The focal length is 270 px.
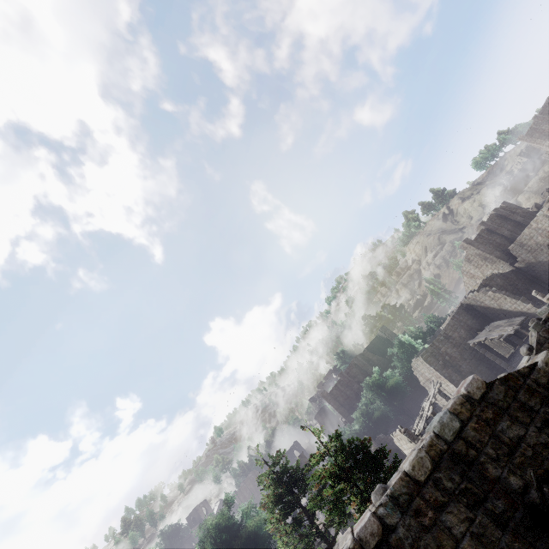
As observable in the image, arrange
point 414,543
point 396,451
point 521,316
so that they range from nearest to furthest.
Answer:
point 414,543, point 521,316, point 396,451

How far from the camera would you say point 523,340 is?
3094cm

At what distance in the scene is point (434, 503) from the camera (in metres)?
5.86

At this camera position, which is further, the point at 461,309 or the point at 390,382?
the point at 390,382

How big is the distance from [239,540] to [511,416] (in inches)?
1429

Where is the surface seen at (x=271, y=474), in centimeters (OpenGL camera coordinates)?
(-21, -1416, -1941)

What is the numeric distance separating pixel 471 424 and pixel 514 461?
3.13ft

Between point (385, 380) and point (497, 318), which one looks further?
point (385, 380)

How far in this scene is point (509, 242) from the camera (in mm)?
40344

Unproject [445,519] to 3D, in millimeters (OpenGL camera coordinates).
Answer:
(3558, -5092, -5707)

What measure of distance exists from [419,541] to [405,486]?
35.0 inches

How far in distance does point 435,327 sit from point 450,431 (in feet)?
155

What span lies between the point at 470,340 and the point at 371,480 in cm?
2863

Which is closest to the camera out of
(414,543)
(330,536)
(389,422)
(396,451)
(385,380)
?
(414,543)

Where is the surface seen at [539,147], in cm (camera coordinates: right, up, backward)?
(7279, 3504, -7550)

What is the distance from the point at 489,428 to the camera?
6422 mm

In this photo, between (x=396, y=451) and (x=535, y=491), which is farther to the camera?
(x=396, y=451)

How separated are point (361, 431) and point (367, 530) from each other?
3978 centimetres

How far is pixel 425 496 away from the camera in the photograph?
5945 mm

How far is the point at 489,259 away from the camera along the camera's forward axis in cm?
3938

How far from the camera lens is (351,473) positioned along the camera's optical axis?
1173 cm

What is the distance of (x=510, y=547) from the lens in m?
5.36

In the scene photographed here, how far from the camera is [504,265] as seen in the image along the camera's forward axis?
38.0 meters
